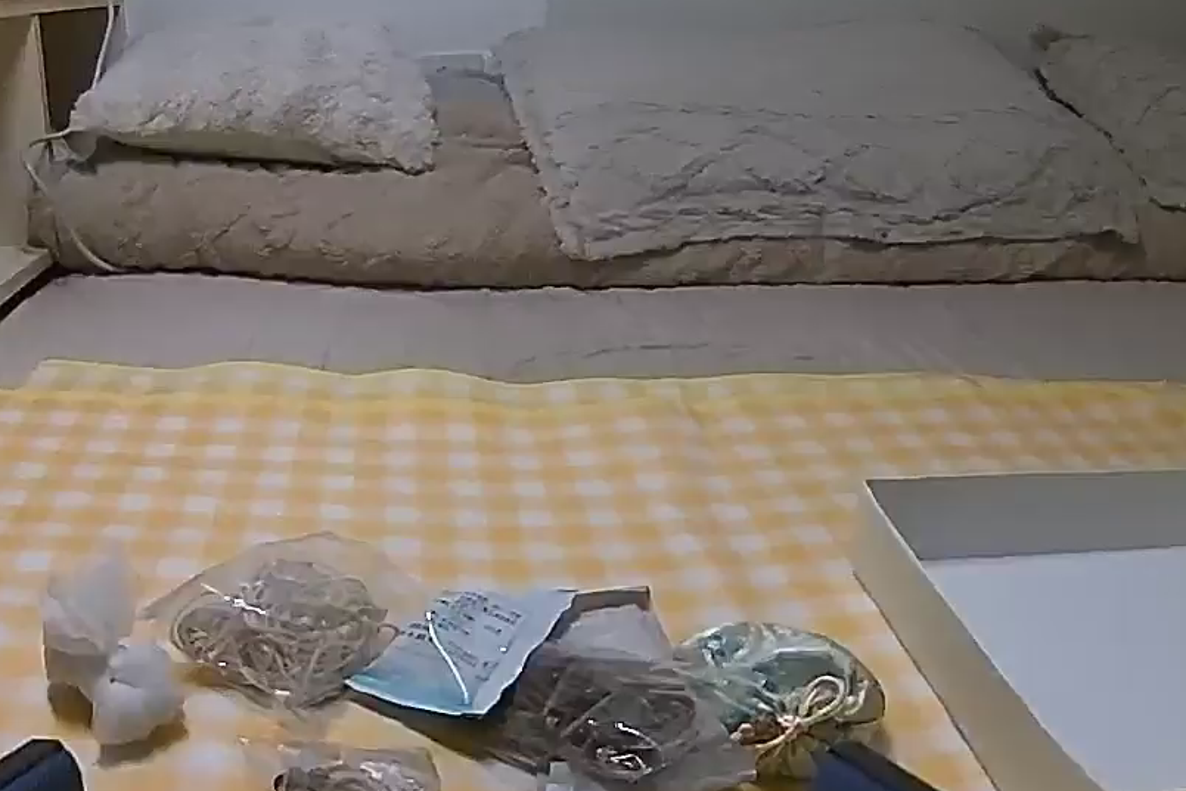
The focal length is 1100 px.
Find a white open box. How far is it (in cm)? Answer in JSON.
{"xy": [1171, 626], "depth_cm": 49.2}
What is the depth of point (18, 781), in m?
0.120
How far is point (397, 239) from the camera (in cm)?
105.6
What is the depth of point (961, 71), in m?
1.188
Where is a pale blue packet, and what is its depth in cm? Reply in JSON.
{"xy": [472, 642], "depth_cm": 47.0}
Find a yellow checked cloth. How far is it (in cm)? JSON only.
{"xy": [300, 450], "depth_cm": 70.5}
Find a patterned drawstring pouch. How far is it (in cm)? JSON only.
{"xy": [788, 685], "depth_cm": 41.5}
